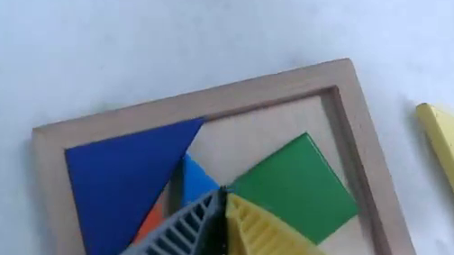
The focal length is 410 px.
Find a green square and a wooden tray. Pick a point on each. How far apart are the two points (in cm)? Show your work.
Green square: pixel (295, 186), depth ≈ 14.8 cm
Wooden tray: pixel (231, 94), depth ≈ 15.2 cm
Difference across the image ≈ 4.1 cm
Depth difference = 15.2 - 14.8 = 0.4 cm
Distance = √(difference across the image² + depth difference²) = √(4.1² + 0.4²) = 4.1 cm
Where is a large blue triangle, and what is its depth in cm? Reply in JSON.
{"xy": [122, 176], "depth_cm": 13.9}
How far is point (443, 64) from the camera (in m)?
0.18
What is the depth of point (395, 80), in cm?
17.5
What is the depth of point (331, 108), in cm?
16.3
